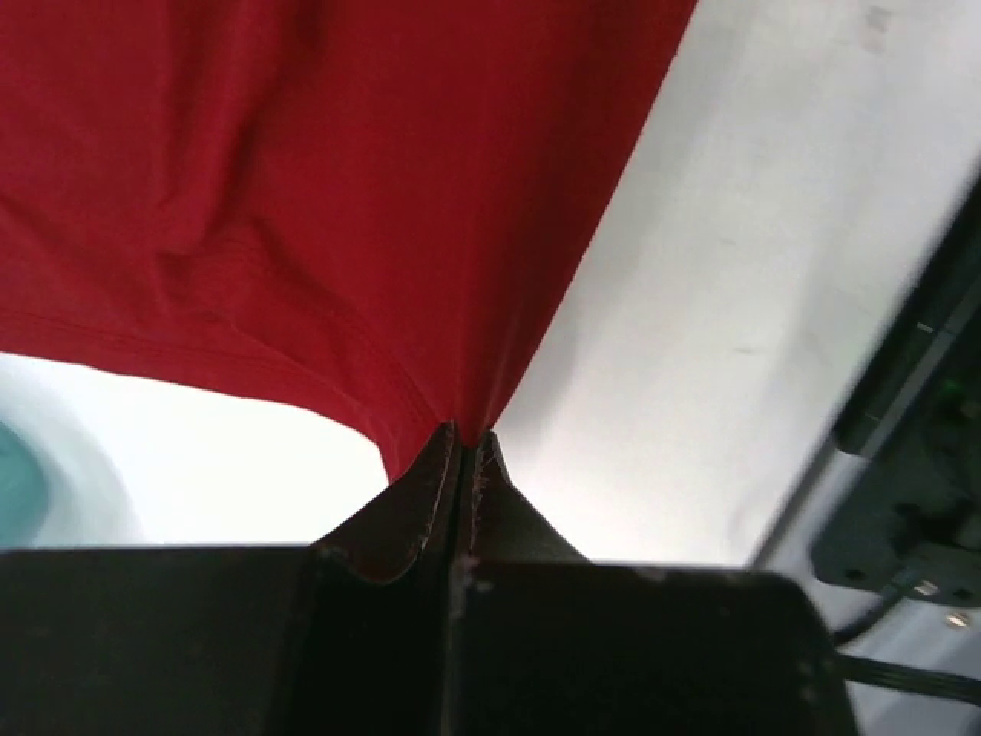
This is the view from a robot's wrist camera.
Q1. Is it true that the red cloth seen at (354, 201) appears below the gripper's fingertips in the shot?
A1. no

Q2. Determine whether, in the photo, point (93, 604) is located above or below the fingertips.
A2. below

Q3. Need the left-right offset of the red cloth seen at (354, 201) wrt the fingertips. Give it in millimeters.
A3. left 36mm

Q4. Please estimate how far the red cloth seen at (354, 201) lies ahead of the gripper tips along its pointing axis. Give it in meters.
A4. 0.071m

